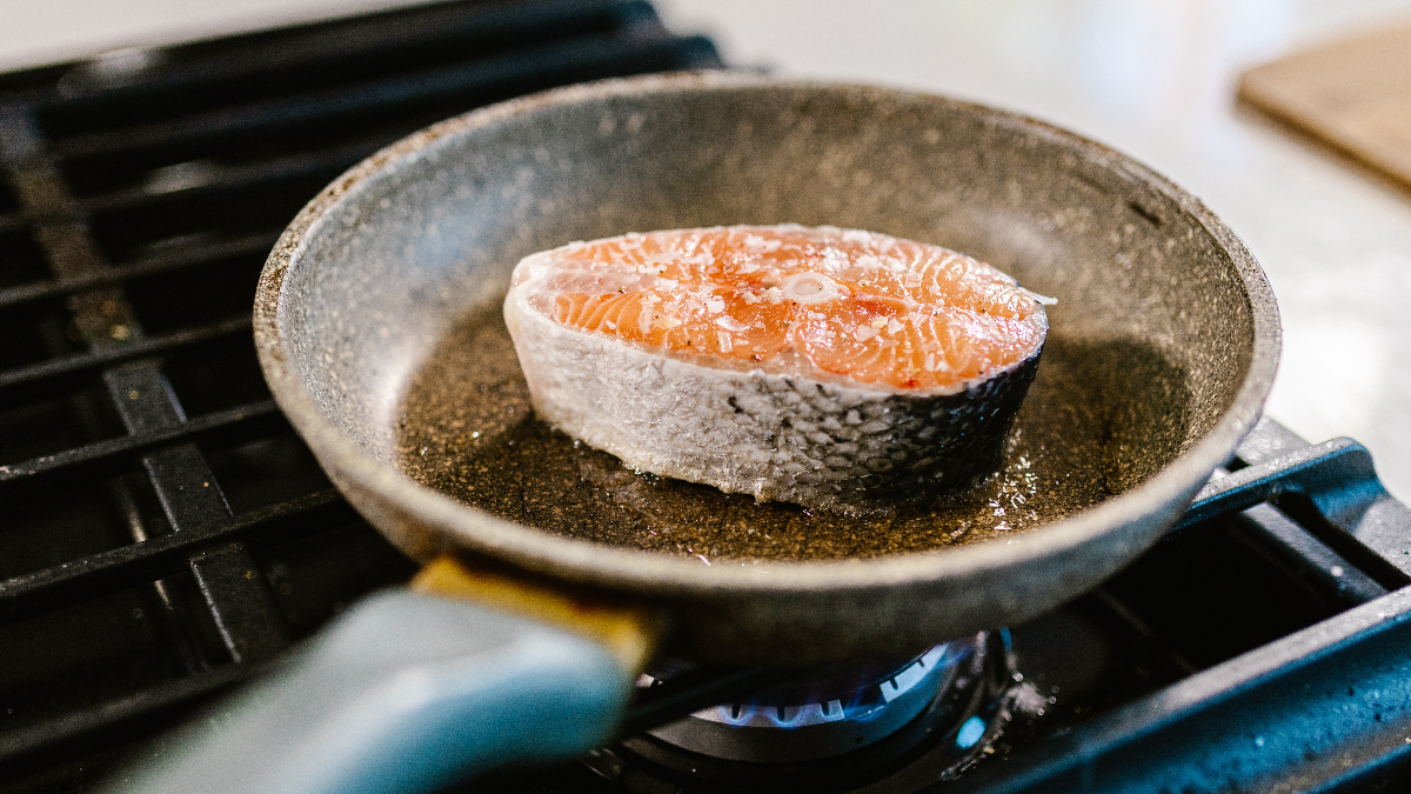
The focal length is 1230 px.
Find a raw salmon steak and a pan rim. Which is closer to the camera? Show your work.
Raw salmon steak: at (781, 357), depth ≈ 32.2 cm
Pan rim: at (741, 573), depth ≈ 23.5 cm
Comparison: 23.5 < 32.2
Answer: pan rim
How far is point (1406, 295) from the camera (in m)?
0.46
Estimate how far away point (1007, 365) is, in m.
0.32
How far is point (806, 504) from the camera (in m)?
0.34
